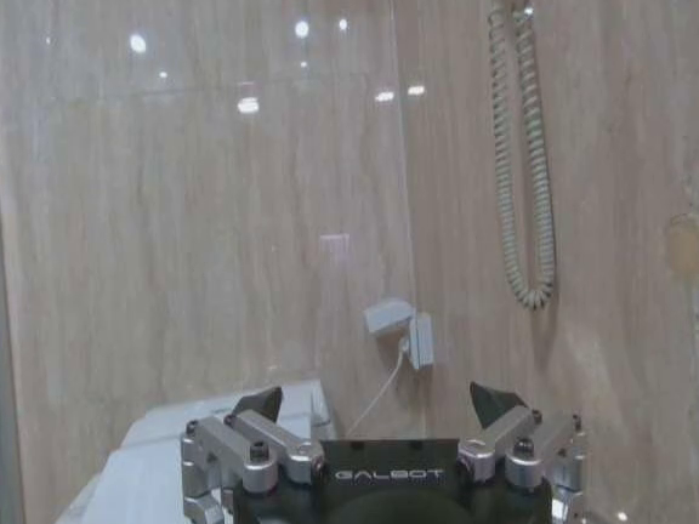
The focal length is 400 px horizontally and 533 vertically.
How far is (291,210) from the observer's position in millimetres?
1072

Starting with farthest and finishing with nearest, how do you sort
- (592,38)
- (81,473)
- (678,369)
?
(81,473) → (592,38) → (678,369)

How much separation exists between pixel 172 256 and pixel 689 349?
105.7 cm

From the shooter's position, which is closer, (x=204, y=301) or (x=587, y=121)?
(x=587, y=121)

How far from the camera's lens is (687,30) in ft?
0.873

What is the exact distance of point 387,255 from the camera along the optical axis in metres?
1.068

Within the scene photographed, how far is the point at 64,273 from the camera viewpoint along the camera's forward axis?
1.035 m

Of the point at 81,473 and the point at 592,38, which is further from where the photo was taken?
the point at 81,473

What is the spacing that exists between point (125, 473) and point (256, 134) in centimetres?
68.9

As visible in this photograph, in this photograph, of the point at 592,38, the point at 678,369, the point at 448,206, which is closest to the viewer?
the point at 678,369

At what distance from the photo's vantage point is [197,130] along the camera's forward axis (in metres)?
1.074

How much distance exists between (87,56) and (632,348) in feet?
4.217

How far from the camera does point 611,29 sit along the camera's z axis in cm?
33.7

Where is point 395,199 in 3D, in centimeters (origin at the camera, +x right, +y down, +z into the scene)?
(12.7, -12.9, 108.2)

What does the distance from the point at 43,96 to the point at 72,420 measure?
0.640m

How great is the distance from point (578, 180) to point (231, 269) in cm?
86.5

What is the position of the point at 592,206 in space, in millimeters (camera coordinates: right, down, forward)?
(235, -40, 370)

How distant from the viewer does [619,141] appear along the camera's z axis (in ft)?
1.096

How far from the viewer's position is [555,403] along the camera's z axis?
1.509 ft

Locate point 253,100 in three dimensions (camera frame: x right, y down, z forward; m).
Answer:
(-0.260, -0.330, 1.087)

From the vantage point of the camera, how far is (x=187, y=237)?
1057 mm

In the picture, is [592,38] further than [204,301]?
No

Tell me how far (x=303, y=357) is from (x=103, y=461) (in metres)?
0.533
